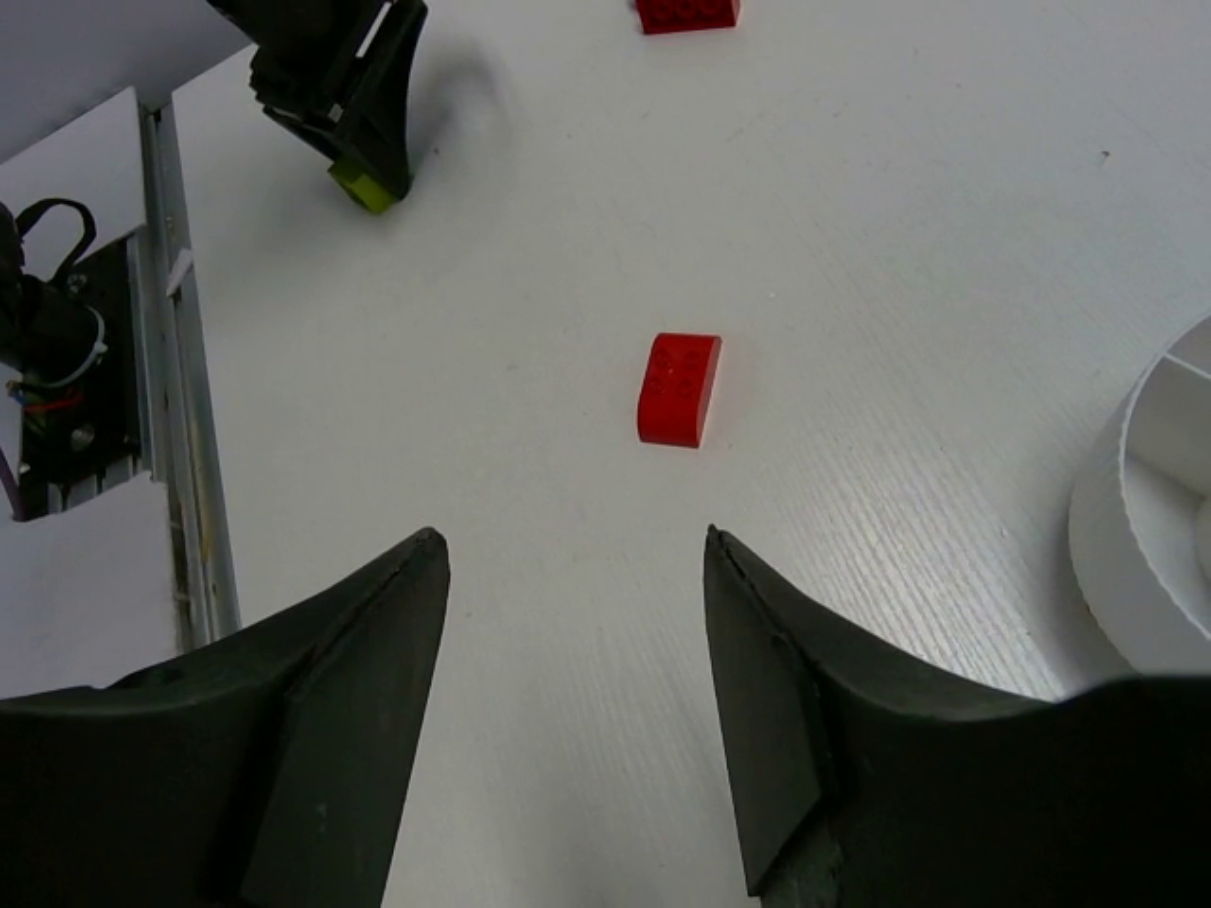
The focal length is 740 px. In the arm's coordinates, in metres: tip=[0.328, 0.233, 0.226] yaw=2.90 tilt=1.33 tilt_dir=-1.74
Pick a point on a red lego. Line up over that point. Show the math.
Red lego: at (678, 379)
Spot straight below the gripper: (718, 693)
Offset right in the picture ~ -0.008 m
Offset up in the picture ~ 0.150 m
Picture right, in the arm's axes = (cos(yaw), sin(yaw)) = (cos(2.90), sin(2.90)) = (-0.971, 0.239)
Picture up, in the arm's axes = (-sin(yaw), cos(yaw)) = (-0.239, -0.971)
Move = offset right * picture right + offset up * picture up = -0.008 * (-0.971, 0.239) + 0.150 * (-0.239, -0.971) = (-0.028, -0.148) m
Goal = tip + move = (0.328, 0.233) + (-0.028, -0.148) = (0.300, 0.085) m
Length of the move = sqrt((-0.028)**2 + (-0.148)**2) = 0.151 m
Already lined up (within 0.02 m)? 0.151 >= 0.02, so no
